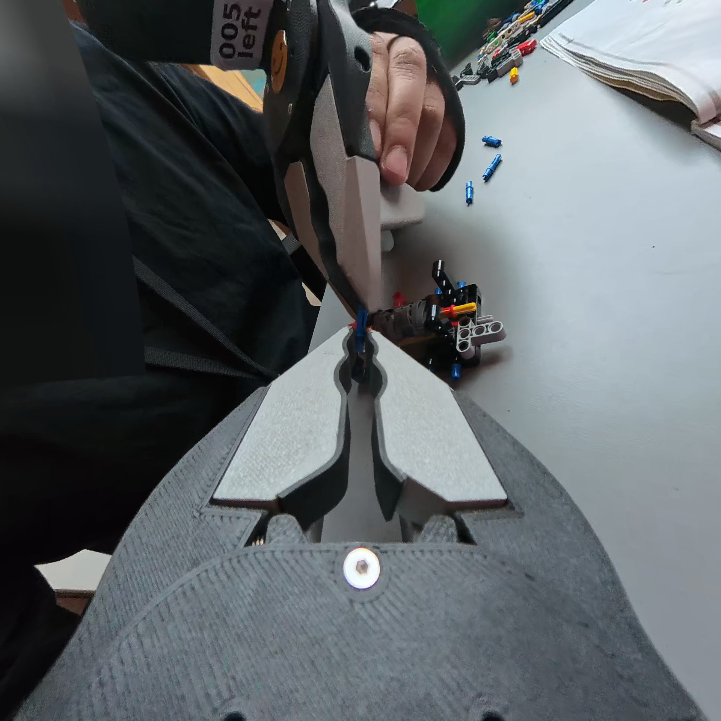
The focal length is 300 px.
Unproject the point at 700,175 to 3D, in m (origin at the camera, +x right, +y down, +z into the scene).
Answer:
(0.160, -0.087, 0.142)

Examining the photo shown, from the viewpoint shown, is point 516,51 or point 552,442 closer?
point 552,442

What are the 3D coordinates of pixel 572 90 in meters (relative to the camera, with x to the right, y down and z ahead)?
(0.167, -0.213, 0.239)

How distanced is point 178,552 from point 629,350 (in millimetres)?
165

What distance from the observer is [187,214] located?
26.8cm

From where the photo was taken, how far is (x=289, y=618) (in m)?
0.044

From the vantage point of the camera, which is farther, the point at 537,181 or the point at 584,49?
the point at 584,49

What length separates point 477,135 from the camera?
297 millimetres

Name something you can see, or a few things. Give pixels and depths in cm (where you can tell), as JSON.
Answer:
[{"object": "partly built black lego assembly", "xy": [448, 323], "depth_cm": 16.8}, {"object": "small blue pin", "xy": [361, 326]}]

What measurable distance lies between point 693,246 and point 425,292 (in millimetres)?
134

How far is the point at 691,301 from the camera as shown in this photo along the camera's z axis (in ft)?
0.392

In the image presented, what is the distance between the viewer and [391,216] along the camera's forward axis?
147 millimetres

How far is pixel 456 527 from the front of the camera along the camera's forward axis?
61 mm

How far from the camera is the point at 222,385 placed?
267mm

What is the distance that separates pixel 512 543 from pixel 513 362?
0.373 ft

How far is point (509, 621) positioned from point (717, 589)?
89mm

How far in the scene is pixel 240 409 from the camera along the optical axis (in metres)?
0.088

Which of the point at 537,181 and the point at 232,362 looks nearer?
the point at 537,181
